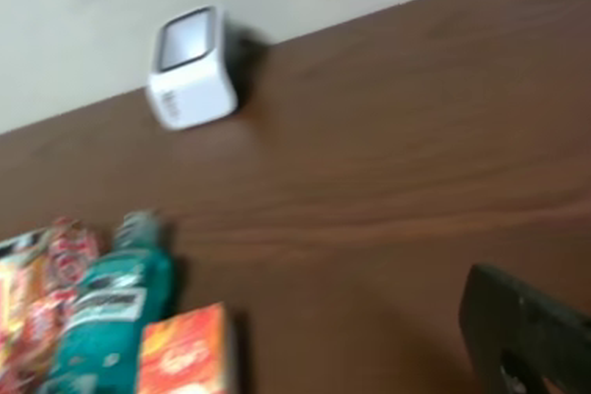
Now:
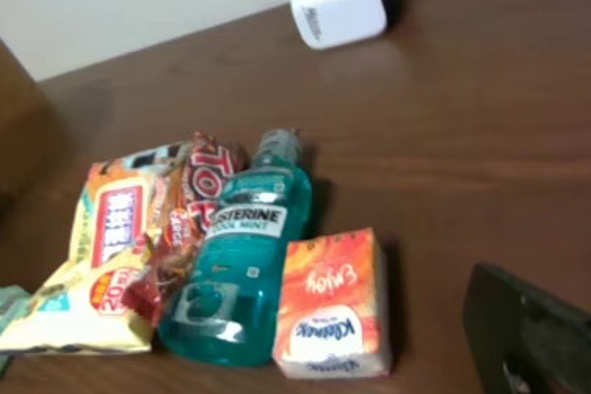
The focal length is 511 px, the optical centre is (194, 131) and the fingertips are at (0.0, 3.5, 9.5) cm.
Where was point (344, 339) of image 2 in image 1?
out of view
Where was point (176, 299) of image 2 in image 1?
out of view
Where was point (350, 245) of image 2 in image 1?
[200, 322]
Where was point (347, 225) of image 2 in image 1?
[201, 300]
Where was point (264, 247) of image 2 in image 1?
[122, 332]
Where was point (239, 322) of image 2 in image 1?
out of view
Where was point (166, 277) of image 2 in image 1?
[25, 375]
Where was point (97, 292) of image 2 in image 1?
out of view
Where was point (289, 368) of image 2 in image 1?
out of view
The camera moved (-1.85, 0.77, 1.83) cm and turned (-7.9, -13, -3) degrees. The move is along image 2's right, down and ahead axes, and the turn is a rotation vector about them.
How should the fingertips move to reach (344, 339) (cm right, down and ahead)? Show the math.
In image 1: out of view, so can't triangulate
Estimated depth ≈ 23.6 cm
Right of the camera = (x − centre x) × depth ÷ focal length = (344 − 194) × 23.6 ÷ 511 = 6.9 cm
Down from the camera = (y − centre y) × depth ÷ focal length = (339 − 131) × 23.6 ÷ 511 = 9.6 cm
From the fingertips = (right, down, depth) − fingertips = (6.9, 9.6, 23.6) − (0.0, 3.5, 9.5) = (6.9, 6.1, 14.1) cm
Between the fingers? no
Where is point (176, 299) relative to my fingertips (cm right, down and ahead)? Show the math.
In image 1: out of view, so can't triangulate
Estimated depth ≈ 30.8 cm
Right of the camera = (x − centre x) × depth ÷ focal length = (176 − 194) × 30.8 ÷ 511 = -1.1 cm
Down from the camera = (y − centre y) × depth ÷ focal length = (299 − 131) × 30.8 ÷ 511 = 10.1 cm
From the fingertips = (right, down, depth) − fingertips = (-1.1, 10.1, 30.8) − (0.0, 3.5, 9.5) = (-1.1, 6.6, 21.3) cm
Between the fingers? no
